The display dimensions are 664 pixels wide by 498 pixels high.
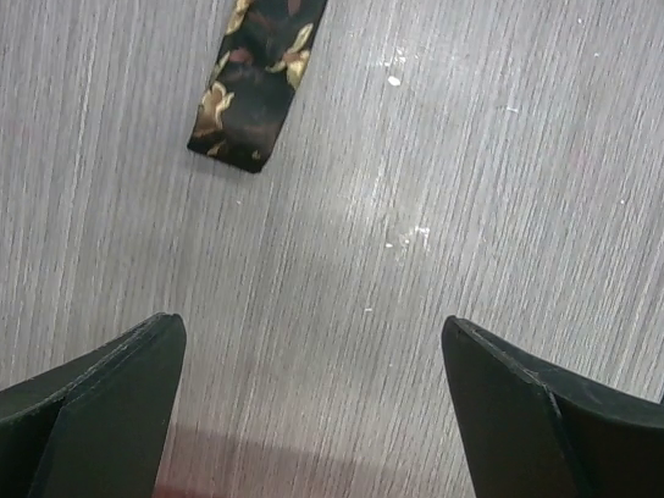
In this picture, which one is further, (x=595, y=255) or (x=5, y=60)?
(x=595, y=255)

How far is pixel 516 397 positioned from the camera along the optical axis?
0.10 m

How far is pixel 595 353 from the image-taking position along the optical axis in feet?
0.85

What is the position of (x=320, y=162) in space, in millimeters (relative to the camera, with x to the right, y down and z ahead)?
(-6, -42, 238)

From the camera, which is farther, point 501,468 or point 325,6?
point 325,6

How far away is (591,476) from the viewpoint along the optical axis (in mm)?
70

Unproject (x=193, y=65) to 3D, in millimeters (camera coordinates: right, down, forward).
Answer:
(-66, -87, 230)

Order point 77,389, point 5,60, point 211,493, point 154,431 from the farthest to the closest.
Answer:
point 211,493 → point 5,60 → point 154,431 → point 77,389

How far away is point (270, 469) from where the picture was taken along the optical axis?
0.25m

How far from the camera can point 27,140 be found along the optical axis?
0.744 ft

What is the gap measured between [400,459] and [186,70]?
229mm

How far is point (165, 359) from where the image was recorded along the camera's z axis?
0.13m

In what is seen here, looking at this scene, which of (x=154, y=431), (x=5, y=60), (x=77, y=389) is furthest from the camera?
(x=5, y=60)

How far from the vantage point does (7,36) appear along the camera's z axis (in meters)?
0.22

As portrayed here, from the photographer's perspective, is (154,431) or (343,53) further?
(343,53)

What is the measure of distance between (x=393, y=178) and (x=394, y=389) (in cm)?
11.1

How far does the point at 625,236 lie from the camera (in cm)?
25.4

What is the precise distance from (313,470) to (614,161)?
0.23m

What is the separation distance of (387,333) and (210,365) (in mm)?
93

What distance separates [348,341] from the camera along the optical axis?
0.815 feet

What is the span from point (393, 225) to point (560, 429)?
0.561ft

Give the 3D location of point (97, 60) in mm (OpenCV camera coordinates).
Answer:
(-111, -89, 226)

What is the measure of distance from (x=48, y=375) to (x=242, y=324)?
15.0cm
